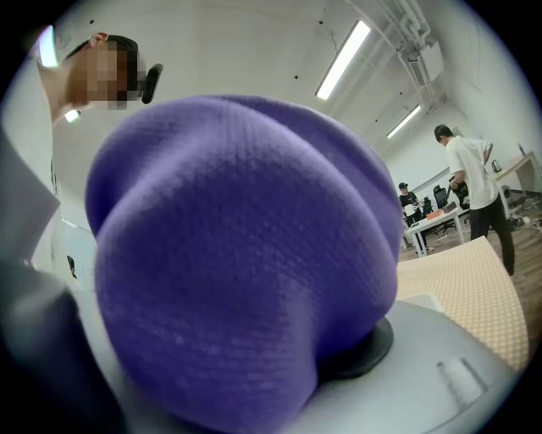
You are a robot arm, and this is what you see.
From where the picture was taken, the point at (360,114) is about 2.2m away.
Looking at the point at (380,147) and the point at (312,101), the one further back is the point at (380,147).
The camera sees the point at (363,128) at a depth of 2.5m.
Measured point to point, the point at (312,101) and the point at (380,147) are 3.0m apart.
